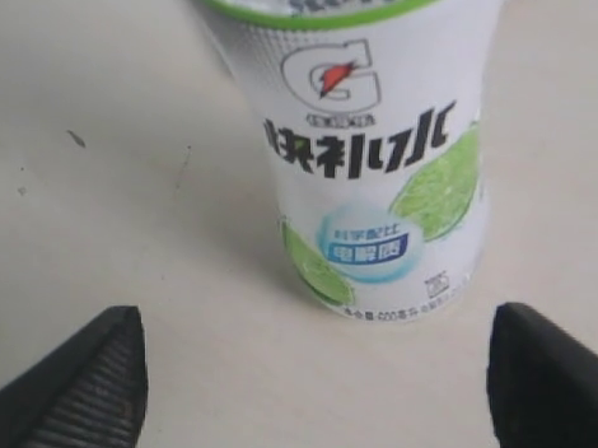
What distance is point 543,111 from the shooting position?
0.804 ft

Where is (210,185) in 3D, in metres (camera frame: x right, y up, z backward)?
(-0.036, 0.016, -0.256)

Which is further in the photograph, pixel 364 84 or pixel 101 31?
pixel 101 31

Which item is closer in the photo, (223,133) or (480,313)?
(480,313)

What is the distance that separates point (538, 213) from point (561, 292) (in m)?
0.030

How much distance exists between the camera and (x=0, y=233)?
0.860 ft

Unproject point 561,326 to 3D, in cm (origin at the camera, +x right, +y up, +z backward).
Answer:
(8.5, -3.3, -20.6)

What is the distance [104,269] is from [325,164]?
0.136m

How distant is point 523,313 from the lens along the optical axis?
102mm

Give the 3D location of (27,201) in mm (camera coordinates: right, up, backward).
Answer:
(-114, 10, -268)

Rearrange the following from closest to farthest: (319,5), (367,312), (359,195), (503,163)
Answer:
(319,5), (359,195), (367,312), (503,163)

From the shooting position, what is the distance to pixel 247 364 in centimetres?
21.8

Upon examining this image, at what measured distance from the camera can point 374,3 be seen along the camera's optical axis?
10.1 cm

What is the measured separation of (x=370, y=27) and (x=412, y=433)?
13.9 centimetres

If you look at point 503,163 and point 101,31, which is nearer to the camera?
point 503,163

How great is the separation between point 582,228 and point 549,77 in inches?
2.74

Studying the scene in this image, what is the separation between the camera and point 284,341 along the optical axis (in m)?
0.220

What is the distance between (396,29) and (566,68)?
0.178 metres

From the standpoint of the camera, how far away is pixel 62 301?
9.55 inches

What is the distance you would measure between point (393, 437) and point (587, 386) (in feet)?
0.416

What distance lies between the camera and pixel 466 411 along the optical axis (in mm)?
199

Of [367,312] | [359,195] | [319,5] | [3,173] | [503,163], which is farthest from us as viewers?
[3,173]

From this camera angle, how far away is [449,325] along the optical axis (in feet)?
0.698
